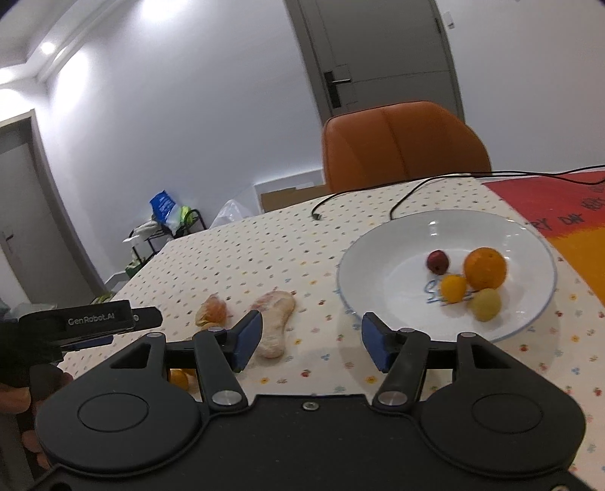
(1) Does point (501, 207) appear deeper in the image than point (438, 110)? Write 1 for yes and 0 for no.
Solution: 0
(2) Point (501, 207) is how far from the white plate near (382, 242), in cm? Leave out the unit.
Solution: 21.0
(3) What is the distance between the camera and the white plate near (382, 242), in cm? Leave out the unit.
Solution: 30.2
